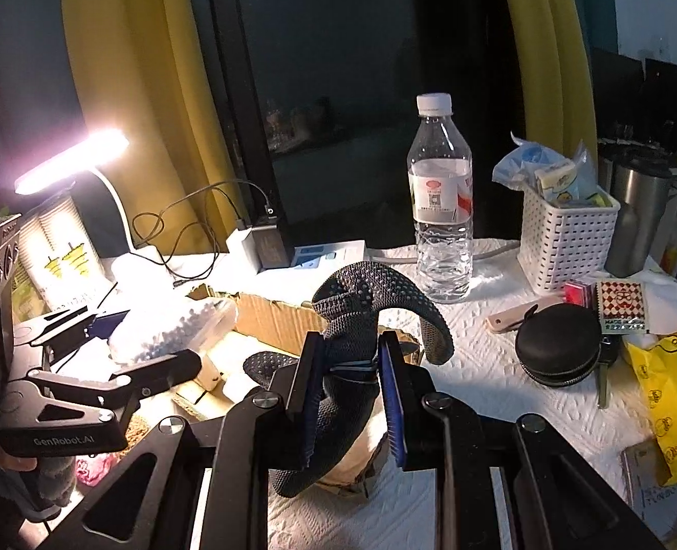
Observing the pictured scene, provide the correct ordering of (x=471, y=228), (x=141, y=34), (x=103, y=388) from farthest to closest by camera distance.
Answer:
(x=141, y=34) → (x=471, y=228) → (x=103, y=388)

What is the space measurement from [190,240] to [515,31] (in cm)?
94.5

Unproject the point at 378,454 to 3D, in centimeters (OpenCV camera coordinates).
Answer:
(2.3, 10.7, 16.4)

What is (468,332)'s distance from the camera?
11.97 inches

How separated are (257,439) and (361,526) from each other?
18.4cm

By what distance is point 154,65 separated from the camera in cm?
43.0

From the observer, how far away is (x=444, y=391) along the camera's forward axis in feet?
0.840

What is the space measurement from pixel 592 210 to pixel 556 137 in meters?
0.587

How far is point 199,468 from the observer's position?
6.6cm

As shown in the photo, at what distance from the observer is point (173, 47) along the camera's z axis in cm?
39.0

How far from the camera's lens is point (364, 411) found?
113 millimetres

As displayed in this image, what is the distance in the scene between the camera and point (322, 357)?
0.359 feet

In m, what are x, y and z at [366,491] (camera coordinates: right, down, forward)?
(0.017, 0.148, 0.176)

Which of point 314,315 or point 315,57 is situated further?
point 315,57

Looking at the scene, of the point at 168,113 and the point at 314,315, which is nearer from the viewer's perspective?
the point at 314,315

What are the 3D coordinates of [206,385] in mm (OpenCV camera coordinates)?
(-134, 114, 288)

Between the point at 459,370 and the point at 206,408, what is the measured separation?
249 millimetres

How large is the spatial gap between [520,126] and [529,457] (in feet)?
2.961

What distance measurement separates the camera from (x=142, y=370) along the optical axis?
0.135 metres

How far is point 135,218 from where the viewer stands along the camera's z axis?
553 millimetres

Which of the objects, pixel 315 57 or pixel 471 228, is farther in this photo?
pixel 315 57

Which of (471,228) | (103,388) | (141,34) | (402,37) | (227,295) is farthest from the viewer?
(402,37)

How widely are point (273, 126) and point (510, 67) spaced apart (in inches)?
26.33
